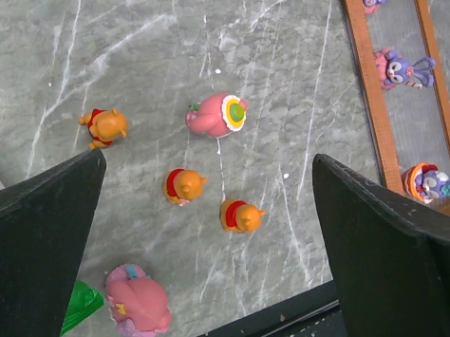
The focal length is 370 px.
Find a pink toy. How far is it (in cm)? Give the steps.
Position in the image: (139, 303)
Opposite edges: (110, 311), (165, 293)
Apparent span = sqrt((165 - 110)^2 + (311 - 293)^2) = 58 px
Physical span ≈ 4.2 cm
Depth = focal length * physical span / apparent span = 370 * 4.2 / 58 = 26.8 cm
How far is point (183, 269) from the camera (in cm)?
34.9
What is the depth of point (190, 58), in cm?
37.8
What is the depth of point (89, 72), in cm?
32.4
